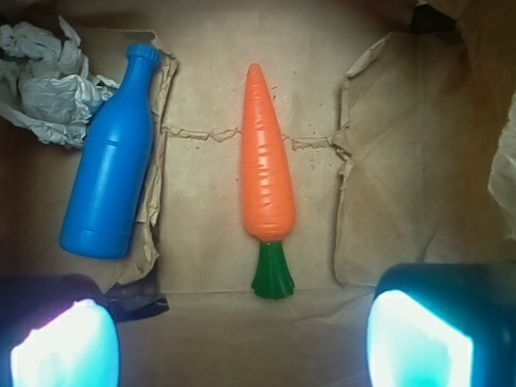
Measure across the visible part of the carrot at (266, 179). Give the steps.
Physical size ~ 13.2 cm
Edges: (258, 63), (275, 299)
Apparent size = sqrt((275 - 258)**2 + (299 - 63)**2) = 237 px
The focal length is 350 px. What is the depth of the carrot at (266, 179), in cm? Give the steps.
Depth = focal length * physical size / apparent size = 350 * 13.2 / 237 = 19.5 cm
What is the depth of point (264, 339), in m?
0.185
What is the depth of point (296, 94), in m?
0.211
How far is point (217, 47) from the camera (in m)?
0.209
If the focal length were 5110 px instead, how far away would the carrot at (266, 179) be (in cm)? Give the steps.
Depth = focal length * physical size / apparent size = 5110 * 13.2 / 237 = 284.6 cm
